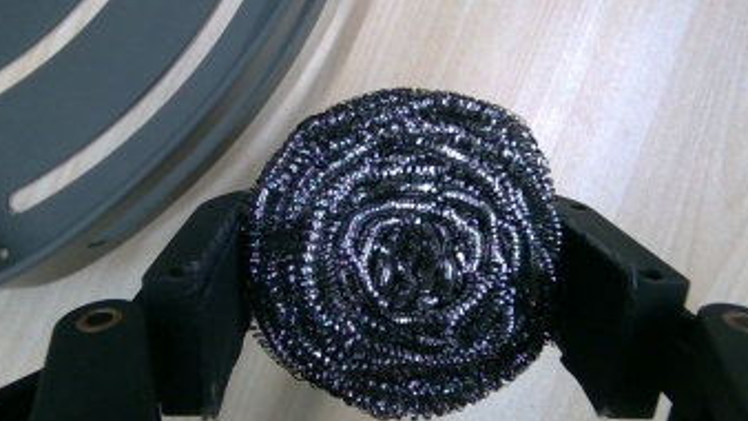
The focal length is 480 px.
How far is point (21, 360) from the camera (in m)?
0.161
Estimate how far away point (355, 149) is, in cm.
8.2
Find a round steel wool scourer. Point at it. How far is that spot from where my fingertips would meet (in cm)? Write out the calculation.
Where the fingertips would meet: pixel (388, 227), depth: about 11.4 cm
Round steel wool scourer: pixel (401, 220), depth: about 8.1 cm
Ahead = object depth - fingertip depth = 8.1 - 11.4 = -3.3 cm
Right of the fingertips: about 0.0 cm
Down from the fingertips: about -0.3 cm
Distance = sqrt(ahead^2 + right^2 + down^2) = sqrt((-3.3)^2 + 0.0^2 + (-0.3)^2) = 3.3 cm
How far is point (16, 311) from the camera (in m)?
0.162
